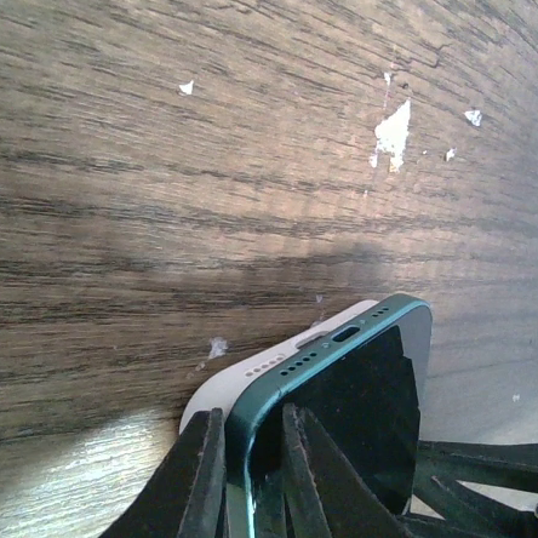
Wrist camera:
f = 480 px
How much further along its pointing direction must the tool tip go to reach the level of the phone at [349, 376] (m)? Answer in a sentence.

Only counting the approach direction, the phone at [349, 376] is forward of the fingertip plane by 0.016 metres.

In the left-right direction, how far is the phone at [349, 376] from the fingers (m)? Answer in a sentence.

To line the gripper up with the phone at [349, 376], it needs to move 0.022 metres right.

